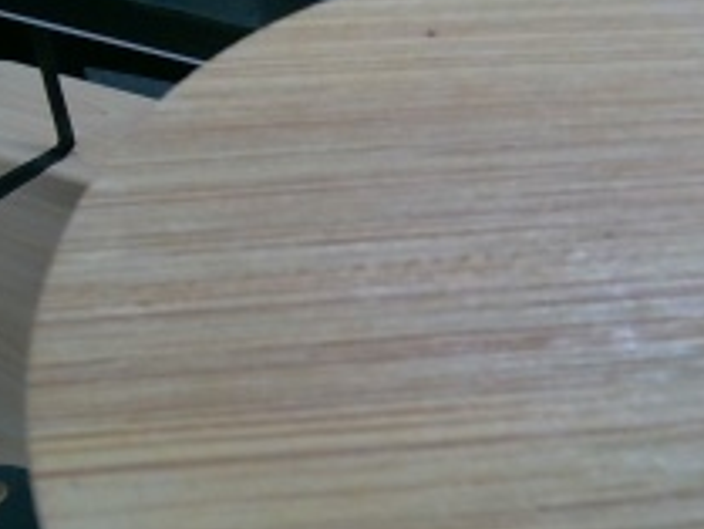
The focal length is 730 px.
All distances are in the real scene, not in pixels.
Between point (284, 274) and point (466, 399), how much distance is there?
0.75 inches

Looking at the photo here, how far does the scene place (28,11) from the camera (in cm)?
22.1

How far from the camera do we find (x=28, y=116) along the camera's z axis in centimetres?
55.8

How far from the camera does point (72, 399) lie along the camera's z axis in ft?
0.19

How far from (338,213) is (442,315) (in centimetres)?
1.4

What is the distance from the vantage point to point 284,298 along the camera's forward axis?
0.207 ft

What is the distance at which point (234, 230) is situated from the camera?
67 mm

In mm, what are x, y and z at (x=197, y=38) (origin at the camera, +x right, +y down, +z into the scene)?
(-40, -59, 202)

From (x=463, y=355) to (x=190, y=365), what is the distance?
0.02 meters

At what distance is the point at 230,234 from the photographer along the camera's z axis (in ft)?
0.22

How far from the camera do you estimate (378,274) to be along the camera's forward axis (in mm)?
64

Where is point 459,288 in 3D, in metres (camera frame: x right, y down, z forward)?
(0.009, 0.002, 0.063)

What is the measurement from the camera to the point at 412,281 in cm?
6.3

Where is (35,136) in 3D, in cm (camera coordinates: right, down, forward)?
(-21.8, -8.8, 53.5)

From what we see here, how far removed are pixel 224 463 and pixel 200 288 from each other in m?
0.02

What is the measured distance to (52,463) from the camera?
0.184 feet

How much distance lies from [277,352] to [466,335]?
15mm

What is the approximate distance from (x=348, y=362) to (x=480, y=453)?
13mm
